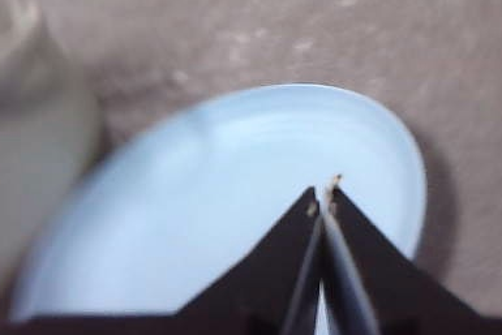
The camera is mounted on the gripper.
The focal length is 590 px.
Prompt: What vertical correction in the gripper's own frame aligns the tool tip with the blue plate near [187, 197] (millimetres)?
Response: 107 mm down

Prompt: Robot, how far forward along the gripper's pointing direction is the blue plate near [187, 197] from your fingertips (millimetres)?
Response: 175 mm

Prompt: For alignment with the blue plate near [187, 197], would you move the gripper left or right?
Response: Left

